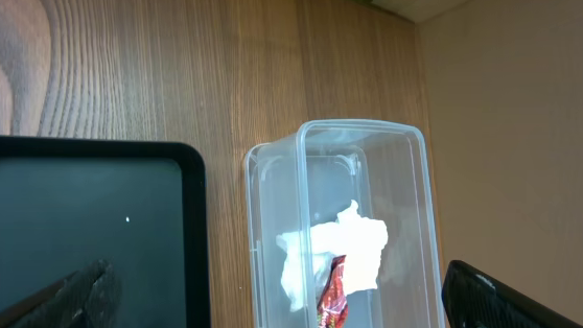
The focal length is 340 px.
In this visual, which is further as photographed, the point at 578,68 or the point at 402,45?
the point at 402,45

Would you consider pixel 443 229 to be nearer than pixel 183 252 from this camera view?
No

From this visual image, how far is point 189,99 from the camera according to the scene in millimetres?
356

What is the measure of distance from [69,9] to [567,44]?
0.578m

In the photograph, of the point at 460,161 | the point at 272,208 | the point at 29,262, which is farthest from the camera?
the point at 460,161

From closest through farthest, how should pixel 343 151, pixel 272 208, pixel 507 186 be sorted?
pixel 272 208, pixel 343 151, pixel 507 186

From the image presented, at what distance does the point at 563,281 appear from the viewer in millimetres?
446

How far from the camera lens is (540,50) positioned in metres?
0.465

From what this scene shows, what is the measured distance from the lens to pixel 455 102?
562mm

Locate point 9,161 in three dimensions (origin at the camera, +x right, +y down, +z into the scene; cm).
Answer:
(-22.5, -0.2, 26.2)

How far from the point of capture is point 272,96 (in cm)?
41.9

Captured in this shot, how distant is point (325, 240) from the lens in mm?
379

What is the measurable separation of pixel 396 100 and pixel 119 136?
422 mm

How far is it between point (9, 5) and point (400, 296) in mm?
513

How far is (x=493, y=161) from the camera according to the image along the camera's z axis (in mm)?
514

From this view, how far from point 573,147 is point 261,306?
436 mm

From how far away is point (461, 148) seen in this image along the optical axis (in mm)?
553

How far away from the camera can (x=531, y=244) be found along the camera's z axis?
475mm

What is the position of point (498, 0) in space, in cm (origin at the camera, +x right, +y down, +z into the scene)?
(30.9, -24.4, 50.5)

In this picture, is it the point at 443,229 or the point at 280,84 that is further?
the point at 443,229

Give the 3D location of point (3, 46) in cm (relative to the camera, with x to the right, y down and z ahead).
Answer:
(-23.8, -9.7, 27.0)

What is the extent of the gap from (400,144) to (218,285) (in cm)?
27.2
